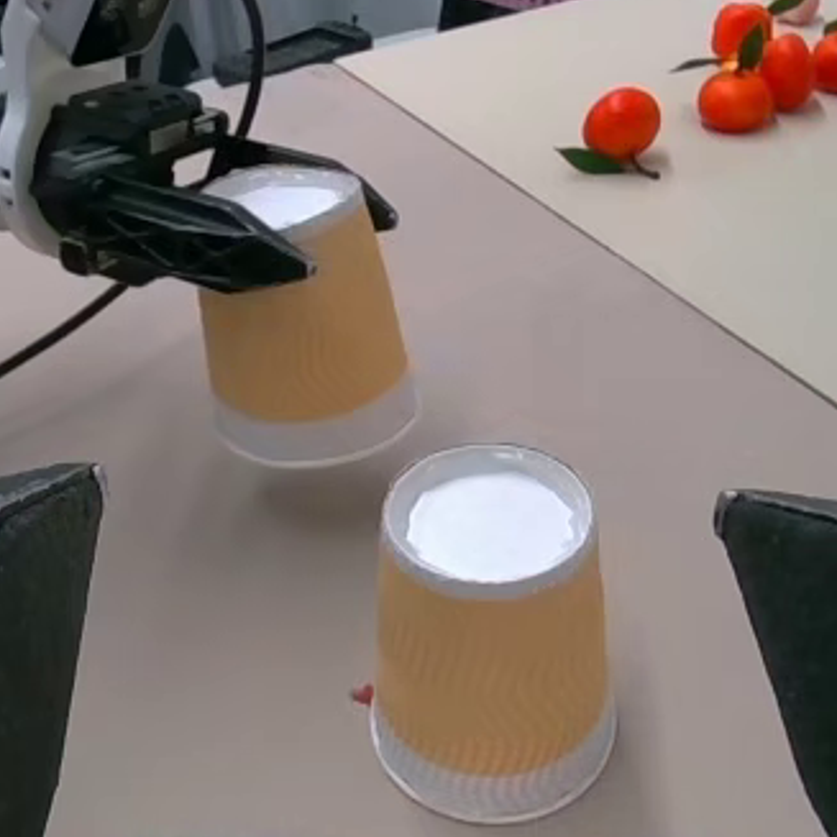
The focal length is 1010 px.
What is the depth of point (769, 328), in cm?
44.0
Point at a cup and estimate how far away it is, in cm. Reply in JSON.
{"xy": [492, 712], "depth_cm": 25.5}
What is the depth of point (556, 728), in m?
0.261
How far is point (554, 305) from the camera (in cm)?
48.0
